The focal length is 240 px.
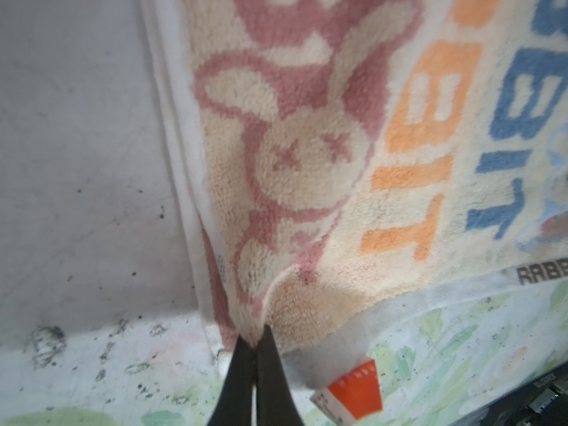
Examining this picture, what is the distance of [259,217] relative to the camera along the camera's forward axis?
3.12 inches

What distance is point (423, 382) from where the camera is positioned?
0.737ft

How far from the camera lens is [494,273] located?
0.169 m

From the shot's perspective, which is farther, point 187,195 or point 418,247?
point 418,247

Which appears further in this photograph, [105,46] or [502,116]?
[502,116]

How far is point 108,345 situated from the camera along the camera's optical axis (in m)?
0.087

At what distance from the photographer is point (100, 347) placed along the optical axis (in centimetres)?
8.6

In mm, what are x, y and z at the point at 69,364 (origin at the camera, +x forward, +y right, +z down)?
(83, -81, 54)

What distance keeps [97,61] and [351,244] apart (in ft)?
0.340

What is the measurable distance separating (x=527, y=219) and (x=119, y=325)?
21.7 centimetres

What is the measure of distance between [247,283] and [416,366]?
0.632ft

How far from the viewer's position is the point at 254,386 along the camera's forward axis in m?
0.073

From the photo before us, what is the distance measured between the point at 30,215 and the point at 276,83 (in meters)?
0.079

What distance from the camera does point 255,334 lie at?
3.36 inches

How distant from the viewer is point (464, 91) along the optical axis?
0.098 meters

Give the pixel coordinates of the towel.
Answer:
[329,184]

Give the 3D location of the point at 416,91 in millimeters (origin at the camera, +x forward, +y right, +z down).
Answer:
(87, 45, -39)
